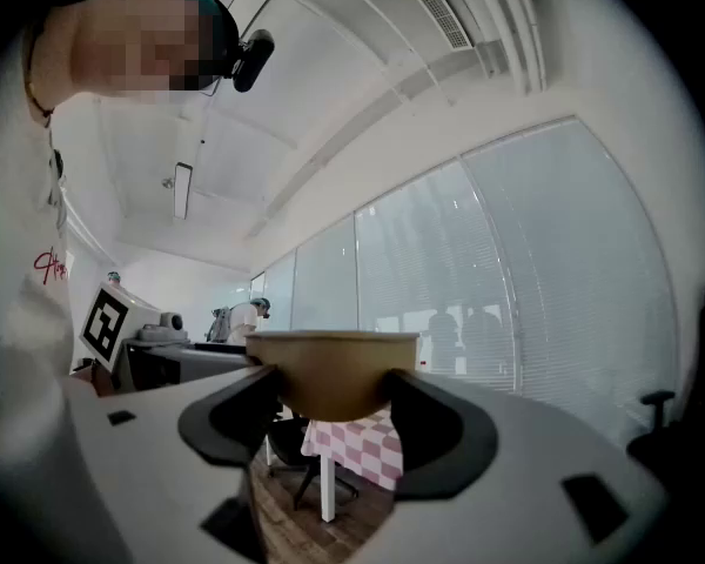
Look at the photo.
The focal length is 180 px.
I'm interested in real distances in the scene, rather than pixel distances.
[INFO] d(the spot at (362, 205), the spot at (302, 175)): 141 centimetres.
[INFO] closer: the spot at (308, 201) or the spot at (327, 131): The spot at (327, 131).
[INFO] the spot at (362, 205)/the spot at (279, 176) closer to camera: The spot at (362, 205).
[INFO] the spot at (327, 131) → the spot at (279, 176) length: 99 centimetres.
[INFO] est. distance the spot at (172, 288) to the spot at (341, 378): 399 centimetres.
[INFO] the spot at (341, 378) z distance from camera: 8 centimetres.
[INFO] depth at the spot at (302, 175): 241 centimetres.
